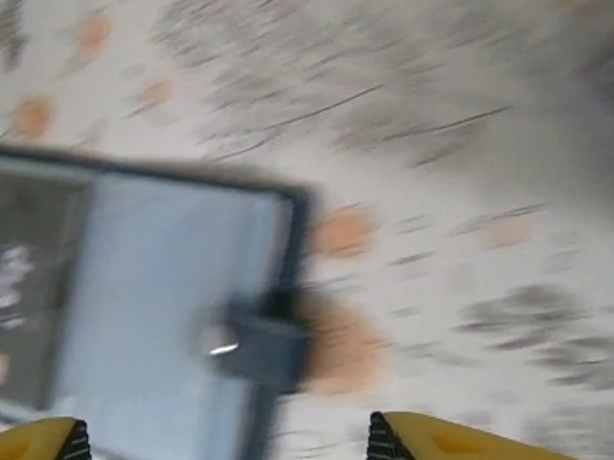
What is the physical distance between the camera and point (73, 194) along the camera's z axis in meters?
0.245

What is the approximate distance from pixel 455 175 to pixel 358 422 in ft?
0.272

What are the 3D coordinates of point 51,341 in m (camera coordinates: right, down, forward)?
(-0.094, 0.041, 0.240)

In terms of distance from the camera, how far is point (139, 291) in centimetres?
23.3

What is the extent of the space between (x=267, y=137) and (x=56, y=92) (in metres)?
0.096

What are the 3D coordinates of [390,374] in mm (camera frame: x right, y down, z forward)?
(25, 44, 217)

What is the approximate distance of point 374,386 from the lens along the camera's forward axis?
0.715ft

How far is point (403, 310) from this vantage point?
218mm

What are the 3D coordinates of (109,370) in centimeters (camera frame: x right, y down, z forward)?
(-6.9, 4.9, 23.2)

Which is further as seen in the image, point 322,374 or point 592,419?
point 322,374

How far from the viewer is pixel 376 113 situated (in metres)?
0.228

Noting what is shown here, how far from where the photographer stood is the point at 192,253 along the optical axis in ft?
0.756

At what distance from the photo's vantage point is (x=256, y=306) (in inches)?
8.69

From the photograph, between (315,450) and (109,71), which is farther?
(109,71)

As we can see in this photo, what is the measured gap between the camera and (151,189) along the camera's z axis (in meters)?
0.239

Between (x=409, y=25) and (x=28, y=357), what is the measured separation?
0.180 meters

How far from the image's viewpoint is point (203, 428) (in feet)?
0.724

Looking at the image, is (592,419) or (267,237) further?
(267,237)

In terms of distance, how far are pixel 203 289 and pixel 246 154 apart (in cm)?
5.0

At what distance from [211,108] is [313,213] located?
5.6 cm

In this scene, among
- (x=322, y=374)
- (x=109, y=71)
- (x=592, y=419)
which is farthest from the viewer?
(x=109, y=71)

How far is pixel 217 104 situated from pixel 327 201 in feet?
0.183

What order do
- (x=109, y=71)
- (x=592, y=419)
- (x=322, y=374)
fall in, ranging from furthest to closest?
(x=109, y=71)
(x=322, y=374)
(x=592, y=419)
